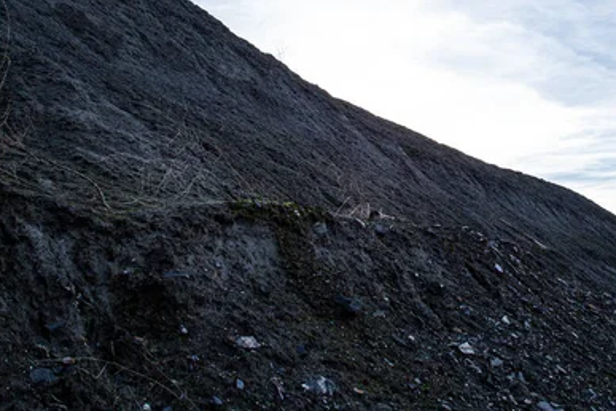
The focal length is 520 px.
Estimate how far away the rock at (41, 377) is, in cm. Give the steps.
Edges: (29, 376), (57, 376)
True span ≈ 17.3 cm
Apparent span = 57 - 29 = 28 px
Distance = focal length × true span / apparent span = 520 × 17.3 / 28 = 321.3 cm
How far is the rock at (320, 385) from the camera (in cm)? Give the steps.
Edges: (302, 383), (334, 392)
True span ≈ 27.9 cm
Apparent span = √((334 - 302)² + (392 - 383)²) = 33 px
Distance = focal length × true span / apparent span = 520 × 27.9 / 33 = 439.6 cm
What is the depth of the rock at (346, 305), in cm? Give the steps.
Edges: (335, 305), (362, 305)
True span ≈ 28.7 cm
Apparent span = 362 - 335 = 27 px
Distance = focal length × true span / apparent span = 520 × 28.7 / 27 = 552.7 cm
